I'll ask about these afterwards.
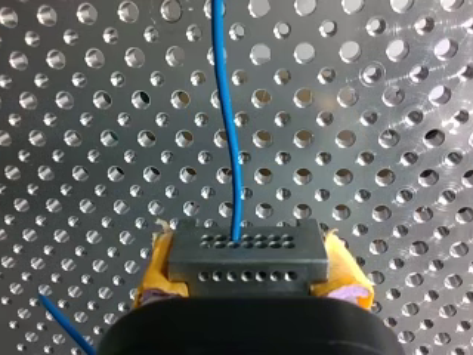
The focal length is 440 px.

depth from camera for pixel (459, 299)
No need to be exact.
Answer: ~243 mm
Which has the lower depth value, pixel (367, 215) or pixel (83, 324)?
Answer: pixel (367, 215)
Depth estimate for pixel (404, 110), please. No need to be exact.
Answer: ~207 mm
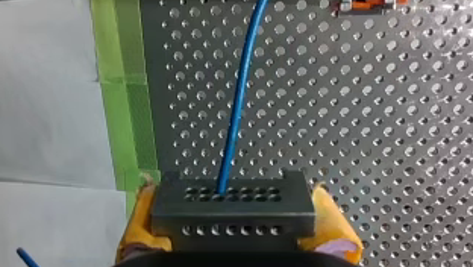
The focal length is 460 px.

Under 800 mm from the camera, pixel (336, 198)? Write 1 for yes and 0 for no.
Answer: 1
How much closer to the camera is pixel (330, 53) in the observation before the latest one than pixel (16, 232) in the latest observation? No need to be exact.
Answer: 340 mm
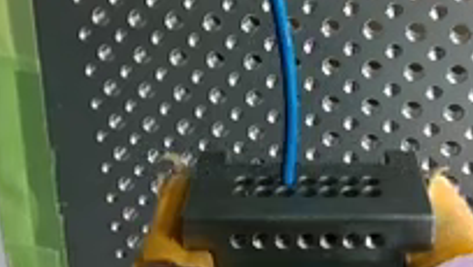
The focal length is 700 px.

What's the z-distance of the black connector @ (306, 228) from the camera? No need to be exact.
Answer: ~114 mm
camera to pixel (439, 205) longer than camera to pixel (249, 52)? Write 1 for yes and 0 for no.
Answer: 0
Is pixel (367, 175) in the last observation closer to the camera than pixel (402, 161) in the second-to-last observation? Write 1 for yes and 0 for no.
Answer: 1
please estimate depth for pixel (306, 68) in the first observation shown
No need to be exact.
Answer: ~206 mm
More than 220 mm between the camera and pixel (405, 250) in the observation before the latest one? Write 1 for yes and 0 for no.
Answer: 1
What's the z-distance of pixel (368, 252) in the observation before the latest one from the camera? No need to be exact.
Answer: ~476 mm
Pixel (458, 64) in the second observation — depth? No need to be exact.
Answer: ~416 mm
